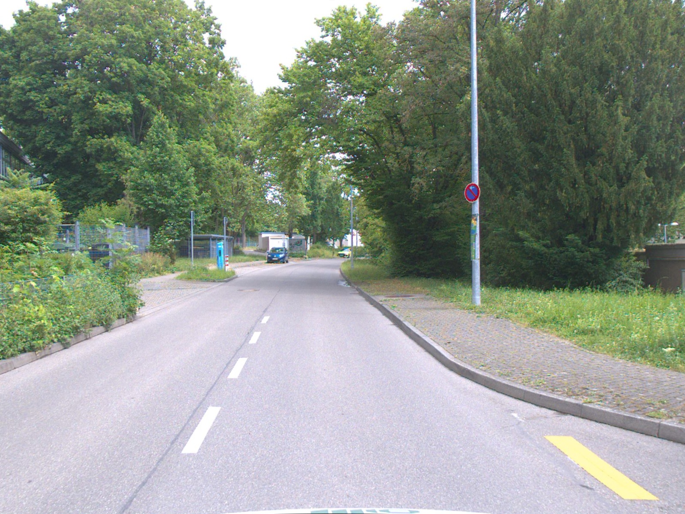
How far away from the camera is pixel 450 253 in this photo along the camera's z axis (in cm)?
3020

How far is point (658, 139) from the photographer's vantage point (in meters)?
17.0

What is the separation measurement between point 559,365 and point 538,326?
137 inches

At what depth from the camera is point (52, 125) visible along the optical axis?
4952 cm

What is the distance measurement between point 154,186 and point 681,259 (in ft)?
90.2

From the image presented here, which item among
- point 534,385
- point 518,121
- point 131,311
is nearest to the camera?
point 534,385

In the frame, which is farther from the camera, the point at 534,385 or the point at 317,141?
the point at 317,141

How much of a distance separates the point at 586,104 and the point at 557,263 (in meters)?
4.19

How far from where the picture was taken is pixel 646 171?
17.5 m

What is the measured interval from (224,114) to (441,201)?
1392 inches

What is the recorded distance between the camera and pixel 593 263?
18.2 metres

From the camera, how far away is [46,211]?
25.9 metres

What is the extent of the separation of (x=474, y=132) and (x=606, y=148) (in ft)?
12.3

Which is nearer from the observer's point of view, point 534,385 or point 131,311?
point 534,385

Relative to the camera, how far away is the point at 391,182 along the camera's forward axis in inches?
1128

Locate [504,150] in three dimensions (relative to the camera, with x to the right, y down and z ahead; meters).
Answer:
(4.38, -2.74, 18.75)

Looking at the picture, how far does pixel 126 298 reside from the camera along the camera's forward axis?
1395cm

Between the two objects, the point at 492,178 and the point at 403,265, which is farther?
the point at 403,265

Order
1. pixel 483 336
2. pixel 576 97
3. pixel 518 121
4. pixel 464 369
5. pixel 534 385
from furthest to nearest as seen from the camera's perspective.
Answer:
pixel 518 121 → pixel 576 97 → pixel 483 336 → pixel 464 369 → pixel 534 385

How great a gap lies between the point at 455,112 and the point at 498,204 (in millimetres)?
6632

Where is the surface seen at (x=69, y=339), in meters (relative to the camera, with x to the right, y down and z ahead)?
(-4.10, 1.18, 10.34)

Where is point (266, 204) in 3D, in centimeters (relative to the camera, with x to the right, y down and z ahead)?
(-844, -552, 7638)

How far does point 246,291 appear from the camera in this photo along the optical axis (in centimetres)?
2455
